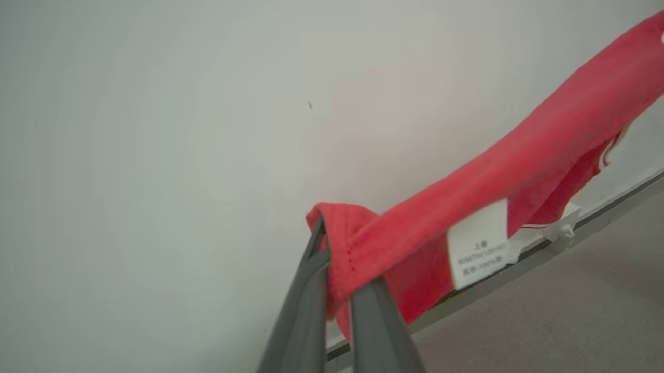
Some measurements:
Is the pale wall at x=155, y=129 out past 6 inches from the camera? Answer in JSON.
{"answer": true}
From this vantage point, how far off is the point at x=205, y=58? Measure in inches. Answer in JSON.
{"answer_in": 12.3}
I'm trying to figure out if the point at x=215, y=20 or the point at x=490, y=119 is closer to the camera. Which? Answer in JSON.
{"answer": "point at x=215, y=20"}
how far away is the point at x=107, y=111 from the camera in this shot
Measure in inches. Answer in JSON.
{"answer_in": 12.0}
